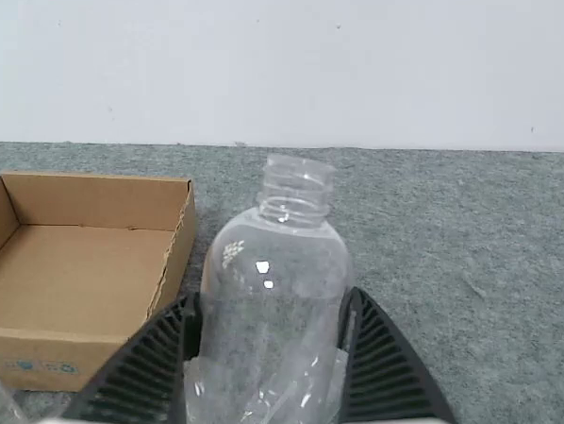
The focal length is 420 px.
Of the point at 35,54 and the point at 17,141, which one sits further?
the point at 17,141

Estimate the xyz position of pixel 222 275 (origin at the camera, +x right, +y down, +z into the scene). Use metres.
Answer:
(-0.017, 0.018, 0.120)

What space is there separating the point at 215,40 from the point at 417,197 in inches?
10.10

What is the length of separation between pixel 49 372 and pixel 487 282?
1.017 feet

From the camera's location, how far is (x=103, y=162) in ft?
1.512

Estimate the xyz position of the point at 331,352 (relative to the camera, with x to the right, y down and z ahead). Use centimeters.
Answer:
(1.4, 4.1, 12.3)

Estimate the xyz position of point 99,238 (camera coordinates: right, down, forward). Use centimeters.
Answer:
(-15.4, 2.2, 36.1)

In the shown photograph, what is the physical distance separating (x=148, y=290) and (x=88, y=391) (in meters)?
0.246

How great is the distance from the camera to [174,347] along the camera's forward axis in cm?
10.1

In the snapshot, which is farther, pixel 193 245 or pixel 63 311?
pixel 193 245

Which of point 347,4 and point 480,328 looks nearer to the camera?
point 480,328

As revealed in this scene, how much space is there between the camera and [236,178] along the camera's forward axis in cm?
43.8

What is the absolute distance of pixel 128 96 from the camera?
0.463 metres

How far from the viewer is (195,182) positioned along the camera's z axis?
43.2cm

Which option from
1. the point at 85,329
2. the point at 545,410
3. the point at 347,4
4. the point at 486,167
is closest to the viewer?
the point at 545,410

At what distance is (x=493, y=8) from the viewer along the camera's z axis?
41.1cm

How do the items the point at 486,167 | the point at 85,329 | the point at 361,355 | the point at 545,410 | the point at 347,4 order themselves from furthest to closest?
the point at 486,167
the point at 347,4
the point at 85,329
the point at 545,410
the point at 361,355

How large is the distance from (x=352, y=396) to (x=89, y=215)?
0.330 m

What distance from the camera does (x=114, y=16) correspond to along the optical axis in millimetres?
417

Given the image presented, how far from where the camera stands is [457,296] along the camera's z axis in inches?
12.71

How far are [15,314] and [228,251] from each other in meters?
0.253

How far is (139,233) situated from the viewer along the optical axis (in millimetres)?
366

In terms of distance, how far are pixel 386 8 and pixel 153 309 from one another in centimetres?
34.7
